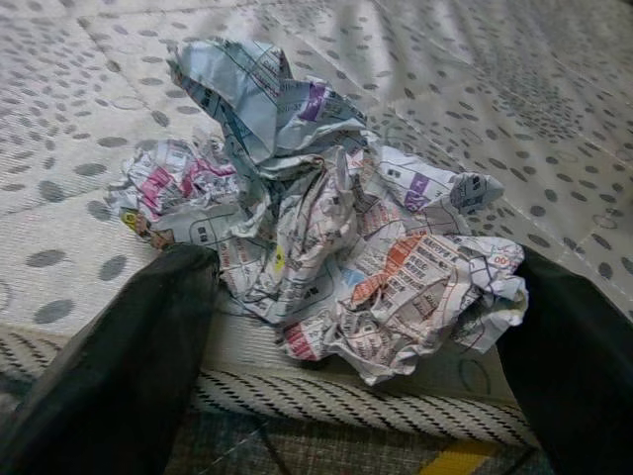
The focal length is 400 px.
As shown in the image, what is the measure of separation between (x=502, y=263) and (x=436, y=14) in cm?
22.8

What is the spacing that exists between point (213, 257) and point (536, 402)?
7.4 centimetres

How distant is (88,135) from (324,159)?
0.248 ft

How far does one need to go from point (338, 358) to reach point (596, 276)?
97 mm

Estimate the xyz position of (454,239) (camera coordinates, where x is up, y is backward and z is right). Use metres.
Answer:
(-0.001, -0.084, 0.029)

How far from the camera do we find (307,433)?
0.081m

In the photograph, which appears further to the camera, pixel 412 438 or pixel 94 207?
pixel 94 207

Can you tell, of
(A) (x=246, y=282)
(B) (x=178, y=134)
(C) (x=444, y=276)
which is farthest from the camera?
(B) (x=178, y=134)

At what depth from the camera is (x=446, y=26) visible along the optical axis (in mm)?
242

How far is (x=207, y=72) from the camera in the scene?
0.262 ft

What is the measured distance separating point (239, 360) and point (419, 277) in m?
0.043

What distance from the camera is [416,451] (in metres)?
0.083

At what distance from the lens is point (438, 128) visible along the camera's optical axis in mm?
169

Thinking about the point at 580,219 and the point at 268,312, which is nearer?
the point at 268,312

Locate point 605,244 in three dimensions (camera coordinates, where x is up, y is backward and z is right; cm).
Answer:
(-0.3, -14.4, 10.4)

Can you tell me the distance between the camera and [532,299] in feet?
0.253

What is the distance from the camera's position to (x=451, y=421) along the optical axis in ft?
0.276

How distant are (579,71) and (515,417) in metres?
0.254

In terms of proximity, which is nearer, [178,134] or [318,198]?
[318,198]

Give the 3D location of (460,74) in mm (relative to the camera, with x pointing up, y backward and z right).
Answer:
(82, -205, 74)

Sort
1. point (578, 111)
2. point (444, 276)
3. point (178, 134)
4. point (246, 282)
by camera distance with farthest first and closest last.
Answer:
point (578, 111)
point (178, 134)
point (246, 282)
point (444, 276)

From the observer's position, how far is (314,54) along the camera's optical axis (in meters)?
0.182

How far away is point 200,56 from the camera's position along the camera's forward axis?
0.258ft
